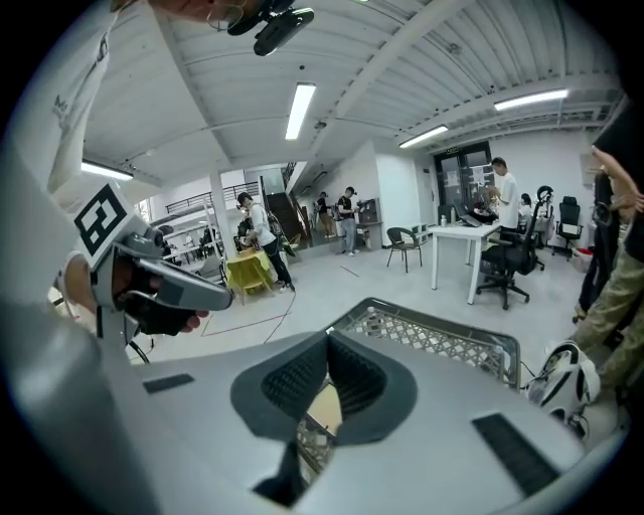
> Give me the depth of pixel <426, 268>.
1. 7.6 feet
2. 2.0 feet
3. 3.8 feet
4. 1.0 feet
1
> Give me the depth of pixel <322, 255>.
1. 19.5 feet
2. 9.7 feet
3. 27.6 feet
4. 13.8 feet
4
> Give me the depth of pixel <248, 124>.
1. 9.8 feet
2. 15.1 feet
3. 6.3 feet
3
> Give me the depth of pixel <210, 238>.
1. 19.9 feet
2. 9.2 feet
2
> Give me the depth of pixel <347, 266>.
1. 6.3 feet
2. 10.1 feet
2
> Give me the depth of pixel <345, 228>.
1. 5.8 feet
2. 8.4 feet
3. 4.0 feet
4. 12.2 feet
4
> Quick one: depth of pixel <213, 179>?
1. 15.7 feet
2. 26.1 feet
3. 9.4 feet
3
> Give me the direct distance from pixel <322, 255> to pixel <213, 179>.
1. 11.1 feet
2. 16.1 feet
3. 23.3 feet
1
